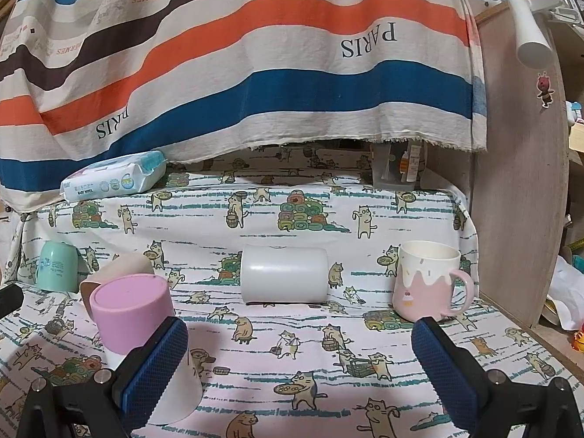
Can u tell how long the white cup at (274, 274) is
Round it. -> about 11 centimeters
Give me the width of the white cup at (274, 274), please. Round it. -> about 7 centimeters
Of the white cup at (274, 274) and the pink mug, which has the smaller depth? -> the pink mug
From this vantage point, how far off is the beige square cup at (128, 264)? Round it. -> about 31 centimeters
